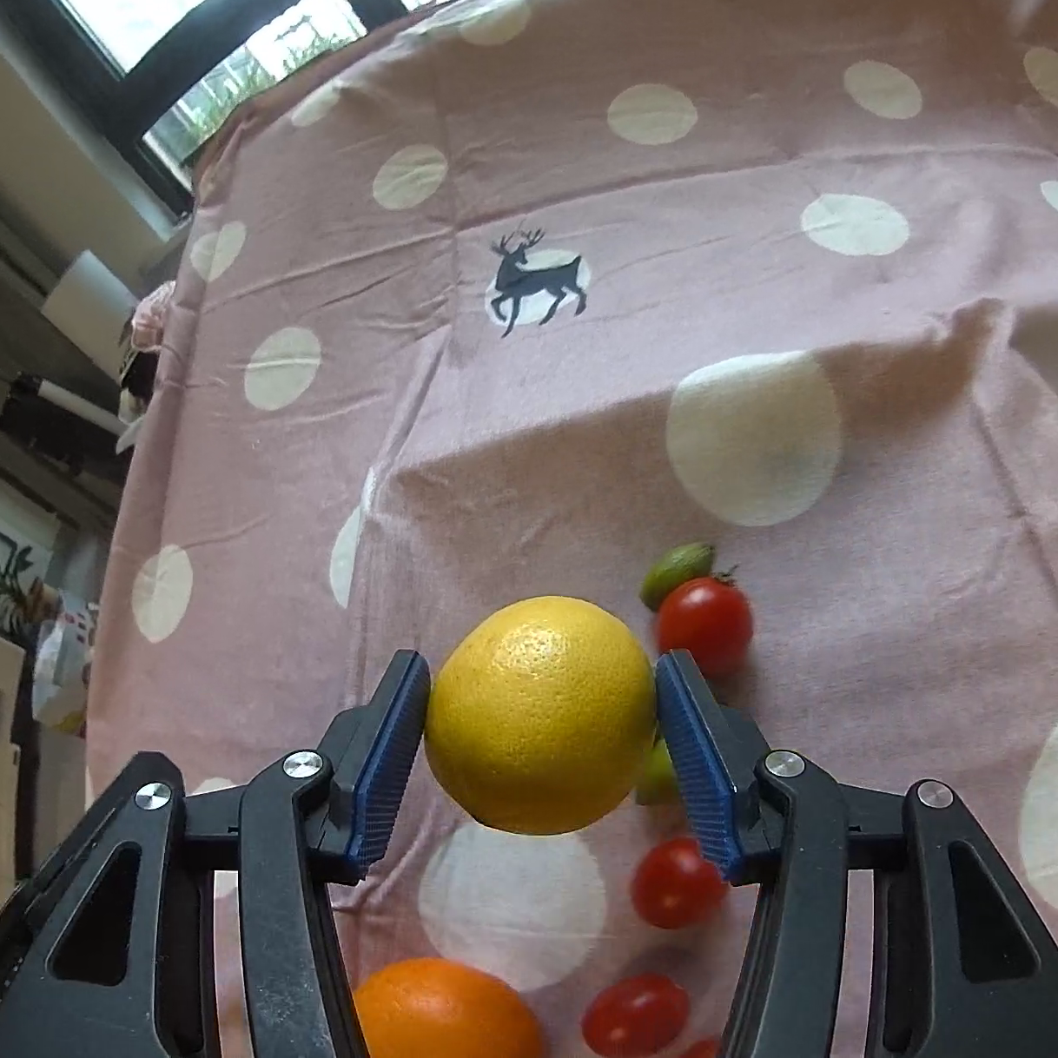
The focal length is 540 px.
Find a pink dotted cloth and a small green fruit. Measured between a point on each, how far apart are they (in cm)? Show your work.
Pink dotted cloth: at (720, 277), depth ~ 25.2 cm
Small green fruit: at (672, 574), depth ~ 17.4 cm
Difference in the image plane ~ 15.6 cm
Depth difference = 25.2 - 17.4 = 7.8 cm
Total distance = sqrt(difference in the image plane**2 + depth difference**2) = sqrt(15.6**2 + 7.8**2) = 17.4 cm
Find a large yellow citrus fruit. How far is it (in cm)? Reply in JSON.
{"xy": [538, 716], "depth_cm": 9.8}
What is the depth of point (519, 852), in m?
0.157
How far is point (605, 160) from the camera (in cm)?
32.1
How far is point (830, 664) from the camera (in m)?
0.149
